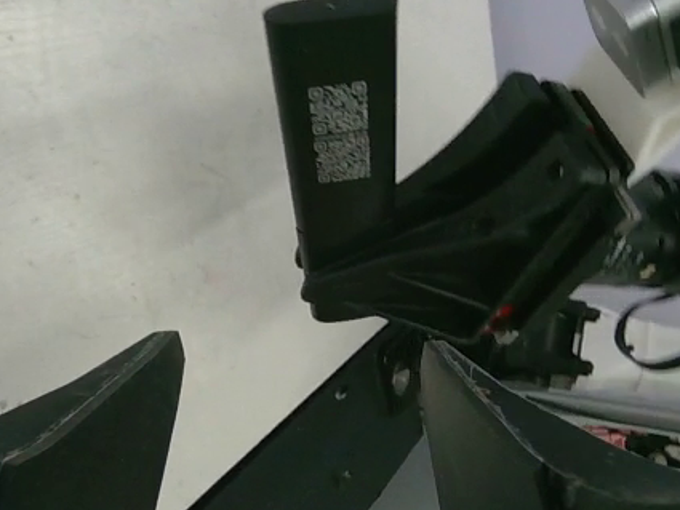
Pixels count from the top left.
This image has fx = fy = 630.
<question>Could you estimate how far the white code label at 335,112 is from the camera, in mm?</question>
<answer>The depth is 196 mm.</answer>
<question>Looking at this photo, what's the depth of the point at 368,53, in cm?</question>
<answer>About 18 cm.</answer>
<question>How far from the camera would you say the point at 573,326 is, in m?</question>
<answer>It's 0.52 m away.</answer>
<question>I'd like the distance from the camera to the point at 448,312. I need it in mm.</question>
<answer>Its depth is about 271 mm.</answer>
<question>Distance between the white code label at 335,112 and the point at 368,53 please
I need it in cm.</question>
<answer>I get 2 cm.</answer>
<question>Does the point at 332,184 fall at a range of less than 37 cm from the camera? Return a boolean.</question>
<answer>True</answer>
